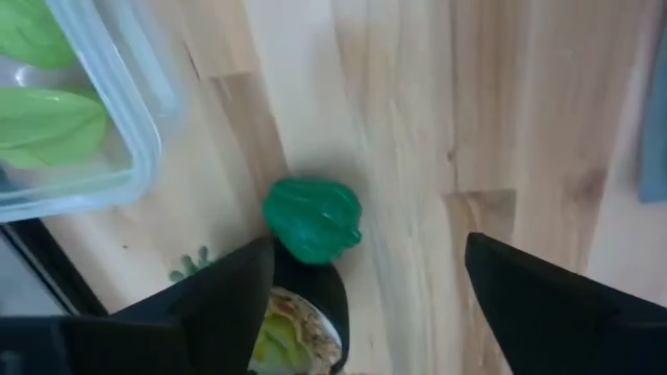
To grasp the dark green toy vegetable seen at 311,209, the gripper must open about 5 cm.
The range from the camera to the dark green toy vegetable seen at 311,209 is 18 cm.
